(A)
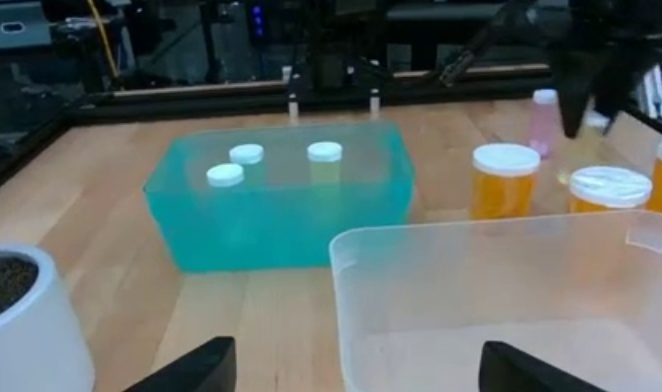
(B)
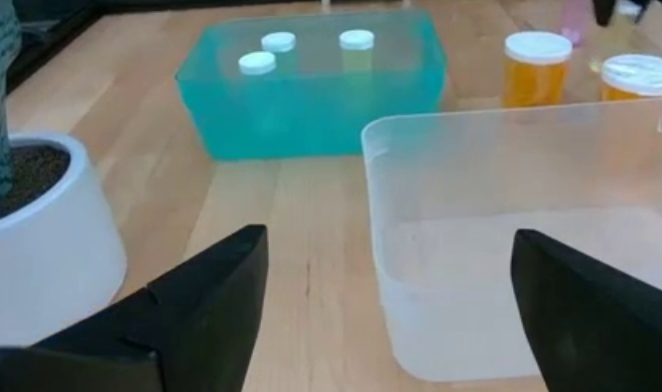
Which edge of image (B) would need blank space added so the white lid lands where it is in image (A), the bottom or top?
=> top
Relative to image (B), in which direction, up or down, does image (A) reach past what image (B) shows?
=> up
